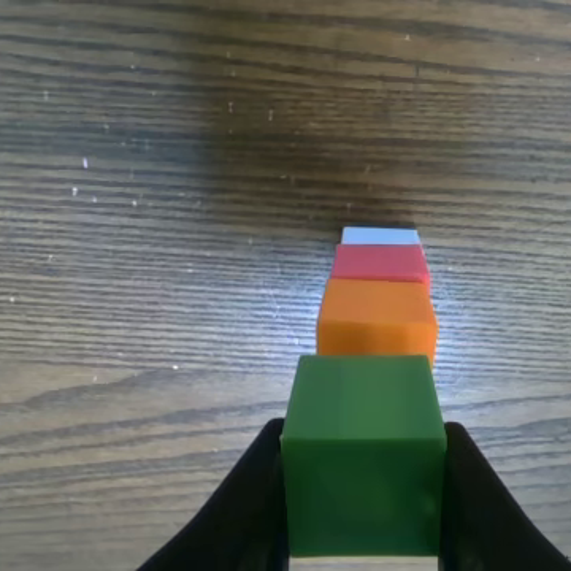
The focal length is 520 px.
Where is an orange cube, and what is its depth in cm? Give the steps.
Location: (375, 319)
Endpoints: (320, 314), (437, 324)
Span in pixels = sqrt((437 - 320)^2 + (324 - 314)^2) = 117 px
Actual span: about 2.7 cm
Depth = focal length * actual span / span in pixels = 520 * 2.7 / 117 = 12.0 cm
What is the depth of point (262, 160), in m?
0.174
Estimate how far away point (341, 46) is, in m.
0.161
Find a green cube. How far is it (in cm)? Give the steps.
Location: (365, 441)
Endpoints: (283, 456), (443, 456)
Span in pixels = 443 - 283 = 160 px
Actual span: about 2.5 cm
Depth = focal length * actual span / span in pixels = 520 * 2.5 / 160 = 8.1 cm
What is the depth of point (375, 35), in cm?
16.0
